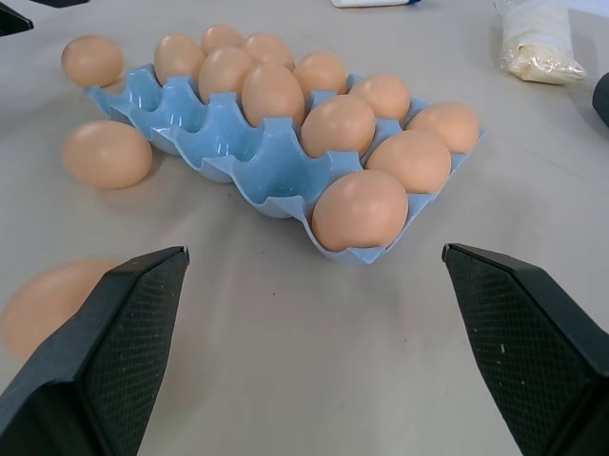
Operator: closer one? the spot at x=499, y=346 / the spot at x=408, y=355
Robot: The spot at x=499, y=346
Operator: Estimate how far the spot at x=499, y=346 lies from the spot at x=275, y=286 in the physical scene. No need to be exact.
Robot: Roughly 12 centimetres
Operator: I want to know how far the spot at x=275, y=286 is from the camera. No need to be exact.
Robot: Roughly 19 centimetres
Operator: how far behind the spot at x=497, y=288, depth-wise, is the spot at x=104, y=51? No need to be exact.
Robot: Roughly 24 centimetres
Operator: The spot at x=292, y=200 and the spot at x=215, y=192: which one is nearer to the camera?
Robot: The spot at x=292, y=200
